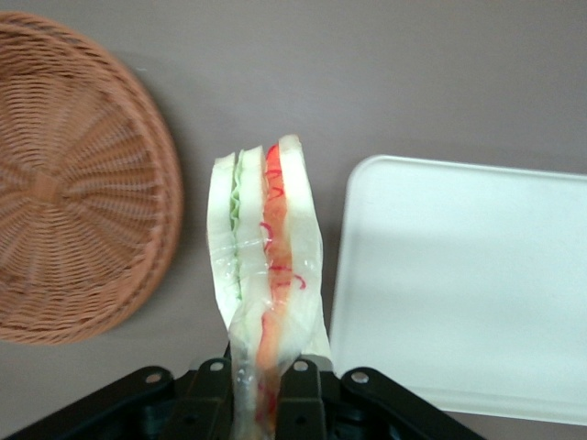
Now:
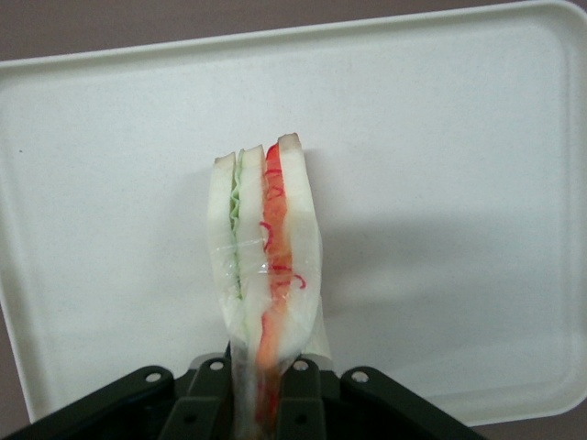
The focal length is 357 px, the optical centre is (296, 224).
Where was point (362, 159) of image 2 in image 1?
[570, 250]
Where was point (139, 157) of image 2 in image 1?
[439, 220]
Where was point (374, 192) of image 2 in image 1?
[570, 272]
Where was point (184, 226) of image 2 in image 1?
[451, 266]
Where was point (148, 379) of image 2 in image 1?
on the gripper
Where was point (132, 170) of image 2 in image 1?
[432, 226]
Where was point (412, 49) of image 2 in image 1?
out of view
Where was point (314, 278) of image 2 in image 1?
moved
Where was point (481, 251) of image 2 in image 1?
out of view
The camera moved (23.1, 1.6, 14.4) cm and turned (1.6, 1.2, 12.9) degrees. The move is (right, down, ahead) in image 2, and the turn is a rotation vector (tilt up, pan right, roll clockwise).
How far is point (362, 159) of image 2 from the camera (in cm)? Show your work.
Match in image 1: (570, 250)
Lens distortion: small
With the camera's turn undone = (570, 250) rotated by (-1.6, -1.2, -12.9) degrees = (558, 199)
Disparity in x = 558 - 362 = 196 px
Pixels from centre = 558 - 296 = 262 px
Depth = (focal length × move right - pixels from centre × move ahead) / disparity = (357 × 23.1 - 262 × 14.4) / 196 = (8246.7 - 3772.8) / 196 = 4473.9 / 196 = 22.8 cm
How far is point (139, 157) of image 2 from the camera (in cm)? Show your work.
Match in image 1: (439, 220)
Lens distortion: small
With the camera's turn undone = (439, 220) rotated by (-1.6, -1.2, -12.9) degrees = (427, 199)
Disparity in x = 427 - 139 = 288 px
Pixels from centre = 427 - 296 = 131 px
Depth = (focal length × move right - pixels from centre × move ahead) / disparity = (357 × 23.1 - 131 × 14.4) / 288 = (8246.7 - 1886.4) / 288 = 6360.3 / 288 = 22.1 cm
